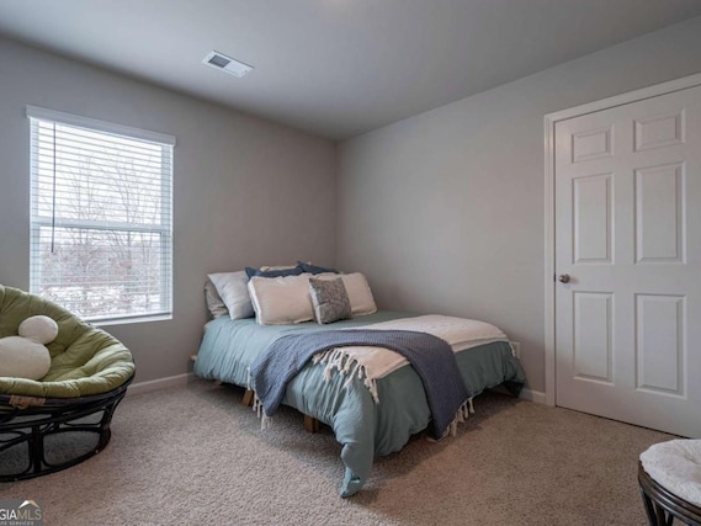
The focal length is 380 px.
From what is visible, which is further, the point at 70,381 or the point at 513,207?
the point at 513,207

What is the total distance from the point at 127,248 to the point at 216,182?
914mm

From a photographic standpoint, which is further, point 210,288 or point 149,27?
point 210,288

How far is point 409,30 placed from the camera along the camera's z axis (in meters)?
2.30

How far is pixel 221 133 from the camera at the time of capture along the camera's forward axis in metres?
3.44

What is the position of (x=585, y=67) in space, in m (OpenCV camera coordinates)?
(1.62, -1.35, 2.56)

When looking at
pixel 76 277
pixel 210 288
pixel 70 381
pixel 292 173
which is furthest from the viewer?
pixel 292 173

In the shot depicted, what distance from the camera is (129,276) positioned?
118 inches

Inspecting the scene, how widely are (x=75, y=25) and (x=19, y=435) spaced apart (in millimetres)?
2414

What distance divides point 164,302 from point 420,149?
8.68 feet

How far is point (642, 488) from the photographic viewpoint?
116cm

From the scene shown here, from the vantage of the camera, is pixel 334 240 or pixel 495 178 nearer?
pixel 495 178

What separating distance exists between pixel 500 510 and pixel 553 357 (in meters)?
1.48

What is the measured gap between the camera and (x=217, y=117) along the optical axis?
3.42 metres

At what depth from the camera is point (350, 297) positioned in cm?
332

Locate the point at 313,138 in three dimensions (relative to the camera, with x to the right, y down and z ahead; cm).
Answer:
(-41, -138, 418)

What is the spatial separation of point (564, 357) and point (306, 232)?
268cm

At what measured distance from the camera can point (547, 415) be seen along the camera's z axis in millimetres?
2514

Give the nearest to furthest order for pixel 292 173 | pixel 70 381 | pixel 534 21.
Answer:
pixel 70 381
pixel 534 21
pixel 292 173

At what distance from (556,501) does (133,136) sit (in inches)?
138

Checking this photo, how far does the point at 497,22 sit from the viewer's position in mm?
2213

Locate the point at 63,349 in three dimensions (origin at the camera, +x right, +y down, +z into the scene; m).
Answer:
(-1.71, 0.51, 2.28)

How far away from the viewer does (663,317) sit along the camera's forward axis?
225 cm
